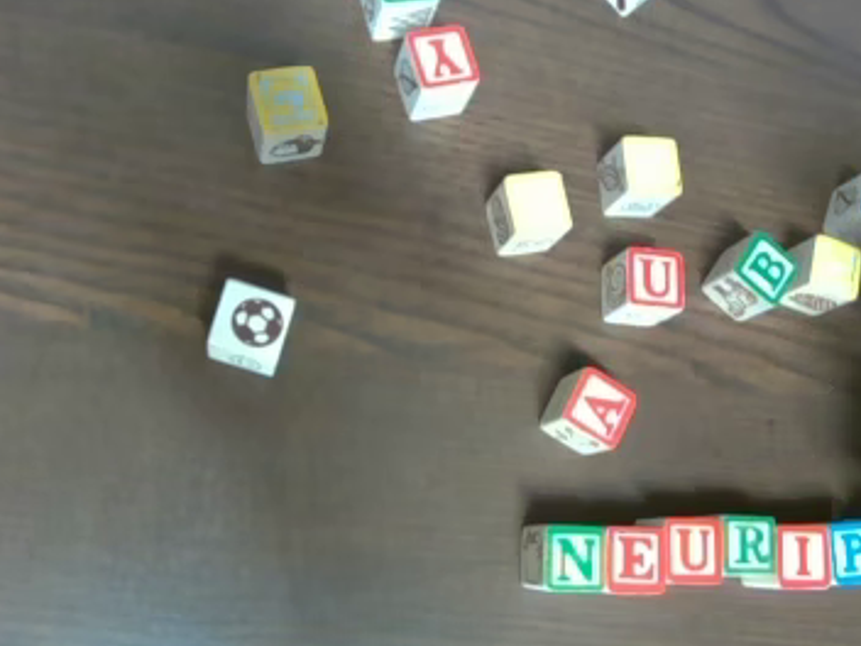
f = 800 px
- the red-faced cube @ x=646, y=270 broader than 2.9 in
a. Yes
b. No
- b.
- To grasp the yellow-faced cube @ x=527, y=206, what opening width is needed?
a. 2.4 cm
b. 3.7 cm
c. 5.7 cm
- b.
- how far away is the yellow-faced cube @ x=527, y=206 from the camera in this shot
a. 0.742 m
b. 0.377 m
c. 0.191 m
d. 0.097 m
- b.
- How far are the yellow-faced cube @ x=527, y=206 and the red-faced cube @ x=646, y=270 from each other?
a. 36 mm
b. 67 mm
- b.
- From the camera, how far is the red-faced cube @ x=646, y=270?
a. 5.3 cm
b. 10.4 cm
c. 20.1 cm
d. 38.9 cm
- d.
